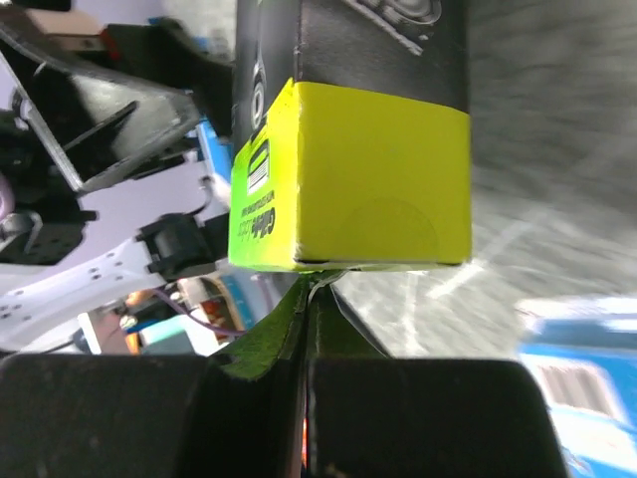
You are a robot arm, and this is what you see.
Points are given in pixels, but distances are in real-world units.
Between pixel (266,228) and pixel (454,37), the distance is 76 millimeters.
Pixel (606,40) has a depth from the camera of 124 millimeters.
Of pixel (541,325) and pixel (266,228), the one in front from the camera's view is pixel (266,228).
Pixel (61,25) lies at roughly 243 millimeters from the camera.
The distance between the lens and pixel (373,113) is 99 millimeters.
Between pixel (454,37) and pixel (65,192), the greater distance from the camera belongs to pixel (65,192).
